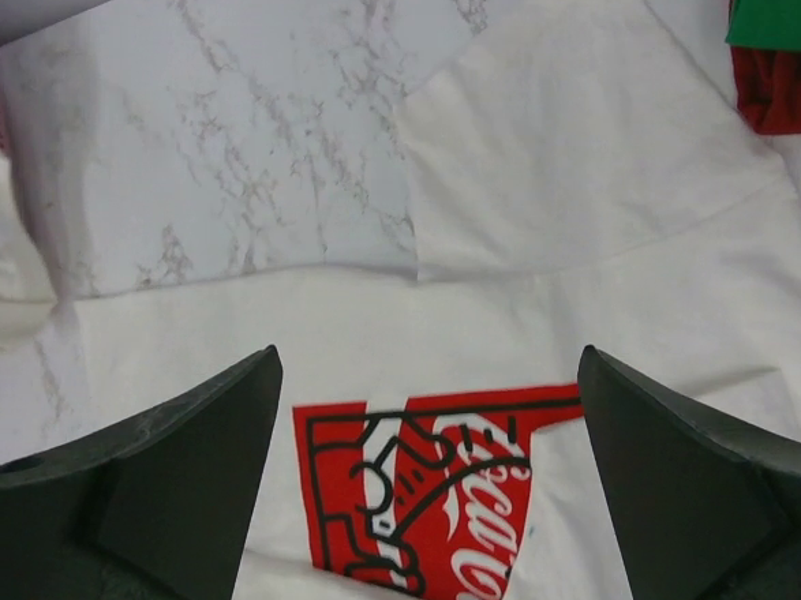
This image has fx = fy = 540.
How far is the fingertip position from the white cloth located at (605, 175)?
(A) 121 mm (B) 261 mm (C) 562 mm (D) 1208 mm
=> (B)
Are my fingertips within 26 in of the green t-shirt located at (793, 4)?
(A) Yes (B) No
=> (A)
